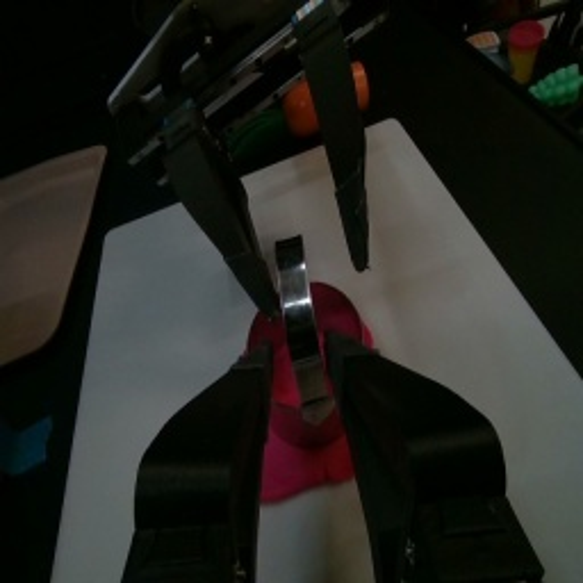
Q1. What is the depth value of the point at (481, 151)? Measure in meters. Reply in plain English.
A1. The point at (481, 151) has a depth from the camera of 0.258 metres.

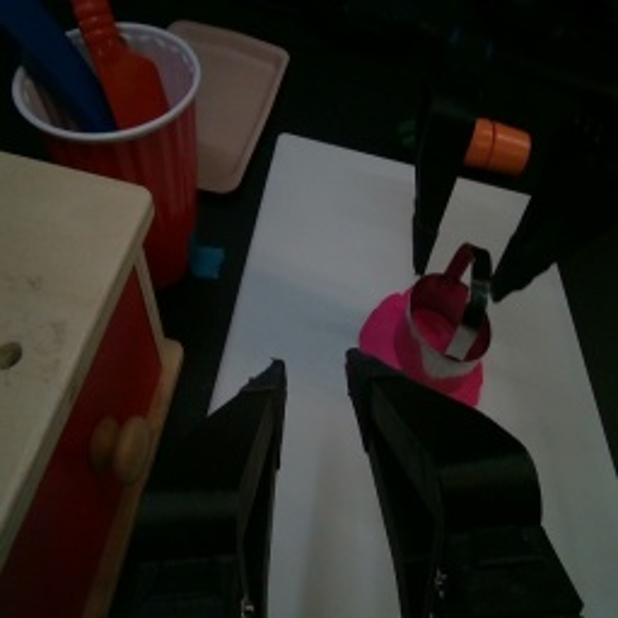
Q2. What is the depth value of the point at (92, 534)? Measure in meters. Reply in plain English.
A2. The point at (92, 534) has a depth from the camera of 0.169 metres.

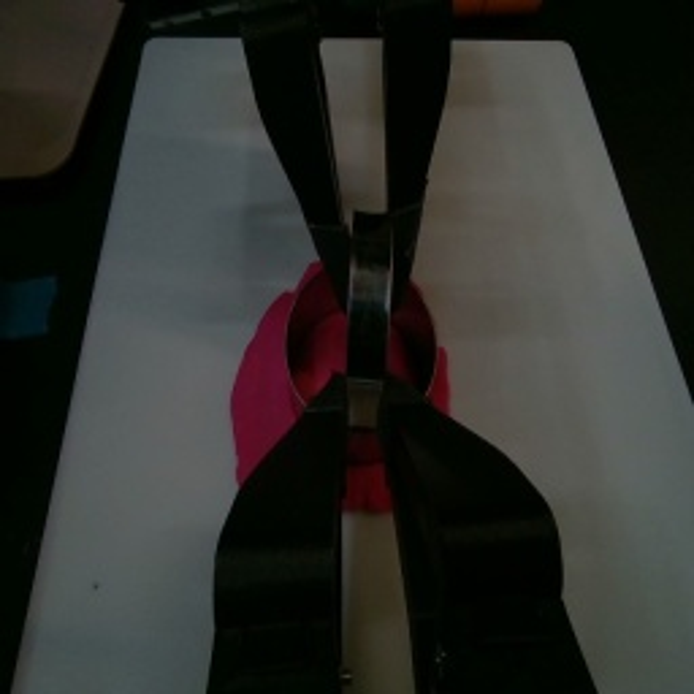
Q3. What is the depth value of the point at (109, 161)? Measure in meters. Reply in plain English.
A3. The point at (109, 161) has a depth from the camera of 0.172 metres.

